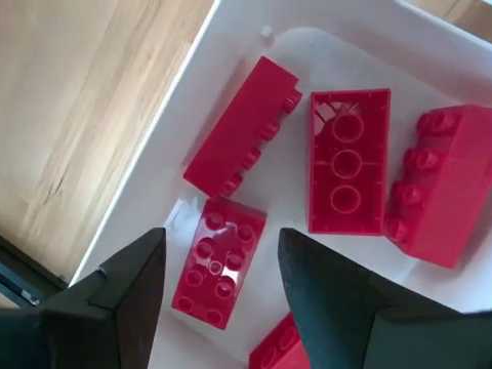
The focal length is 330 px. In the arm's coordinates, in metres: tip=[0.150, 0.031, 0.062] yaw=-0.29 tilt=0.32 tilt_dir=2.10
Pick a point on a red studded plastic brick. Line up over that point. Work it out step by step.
Red studded plastic brick: pixel (351, 113)
Where the gripper would land: (245, 211)
Error right in the image ≈ 0.045 m
Error up in the image ≈ 0.047 m
Image right, in the arm's axes = (cos(yaw), sin(yaw)) = (cos(-0.29), sin(-0.29)) = (0.958, -0.286)
Image up, in the arm's axes = (-sin(yaw), cos(yaw)) = (0.286, 0.958)
Move = error right × image right + error up × image up = 0.045 × (0.958, -0.286) + 0.047 × (0.286, 0.958) = (0.057, 0.032) m
New position = tip + move = (0.150, 0.031) + (0.057, 0.032) = (0.207, 0.063) m
Length of the move = √(0.057² + 0.032²) = 0.065 m
Lined up to begin with (within 0.02 m)? 0.065 ≥ 0.02, so no
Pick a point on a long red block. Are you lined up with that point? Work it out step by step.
Long red block: pixel (280, 353)
Where the gripper would land: (245, 211)
Error right in the image ≈ 0.019 m
Error up in the image ≈ -0.071 m
Image right, in the arm's axes = (cos(yaw), sin(yaw)) = (cos(-0.29), sin(-0.29)) = (0.958, -0.286)
Image up, in the arm's axes = (-sin(yaw), cos(yaw)) = (0.286, 0.958)
Move = error right × image right + error up × image up = 0.019 × (0.958, -0.286) + (-0.071) × (0.286, 0.958) = (-0.002, -0.073) m
New position = tip + move = (0.150, 0.031) + (-0.002, -0.073) = (0.148, -0.042) m
Length of the move = √((-0.002)² + (-0.073)²) = 0.073 m
Lined up (within 0.02 m)? 0.073 ≥ 0.02, so no
